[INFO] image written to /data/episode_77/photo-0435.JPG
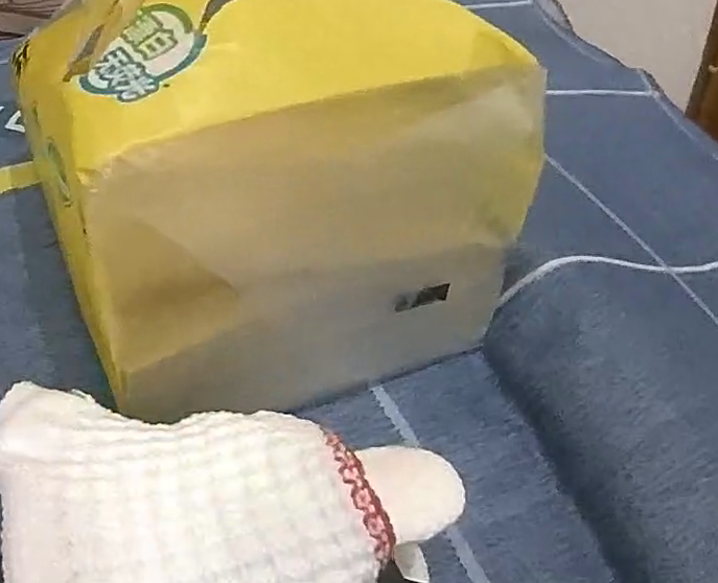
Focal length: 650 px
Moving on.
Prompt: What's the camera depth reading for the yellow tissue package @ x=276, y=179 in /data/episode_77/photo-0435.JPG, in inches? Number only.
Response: 4.1

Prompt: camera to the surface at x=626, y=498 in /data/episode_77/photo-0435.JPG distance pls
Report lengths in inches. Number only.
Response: 5.1

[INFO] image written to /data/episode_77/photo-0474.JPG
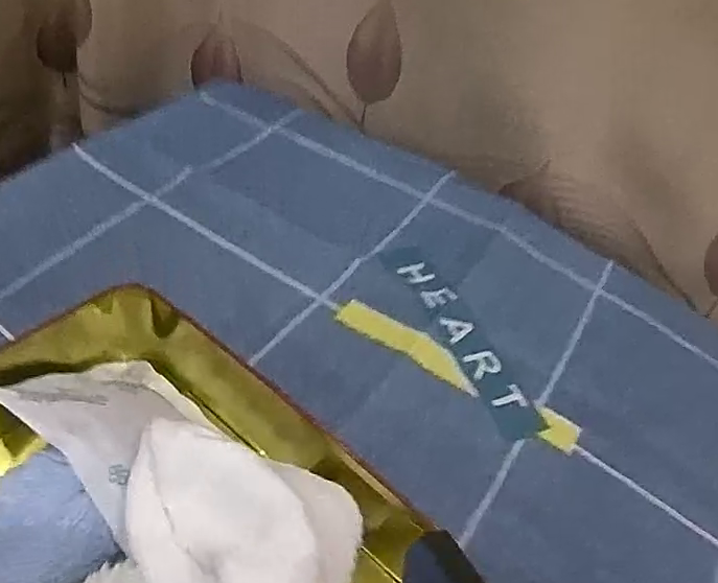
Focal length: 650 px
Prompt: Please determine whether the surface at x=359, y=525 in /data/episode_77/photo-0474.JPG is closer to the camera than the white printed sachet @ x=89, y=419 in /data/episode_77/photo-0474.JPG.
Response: Yep

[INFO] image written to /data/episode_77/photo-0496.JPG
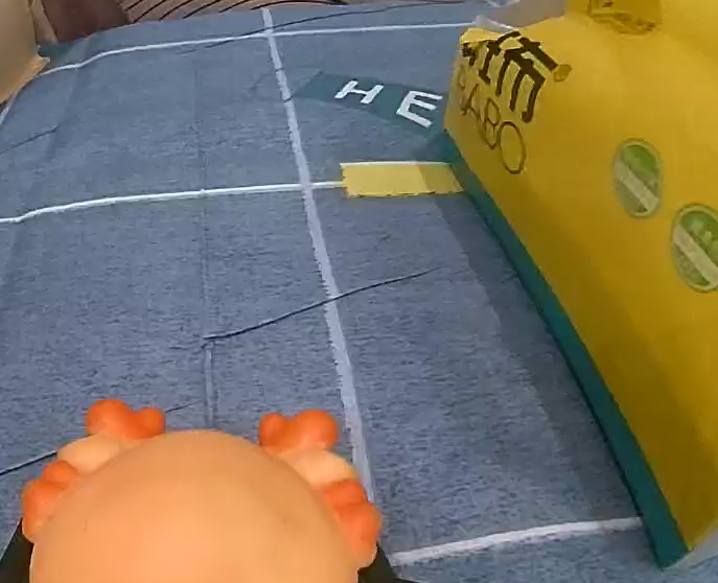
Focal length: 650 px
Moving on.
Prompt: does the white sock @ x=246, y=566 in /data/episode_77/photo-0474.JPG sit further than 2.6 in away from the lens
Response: Yep

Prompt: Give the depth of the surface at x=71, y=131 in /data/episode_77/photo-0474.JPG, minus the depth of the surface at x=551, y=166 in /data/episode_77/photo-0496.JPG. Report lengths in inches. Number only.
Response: 19.5

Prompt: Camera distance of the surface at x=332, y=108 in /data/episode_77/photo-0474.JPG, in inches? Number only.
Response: 19.1

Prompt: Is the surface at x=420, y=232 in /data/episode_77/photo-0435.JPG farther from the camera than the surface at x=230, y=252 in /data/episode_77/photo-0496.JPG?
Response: Nope

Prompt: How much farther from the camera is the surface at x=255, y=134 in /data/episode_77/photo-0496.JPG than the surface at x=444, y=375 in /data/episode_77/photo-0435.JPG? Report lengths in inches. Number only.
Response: 2.4

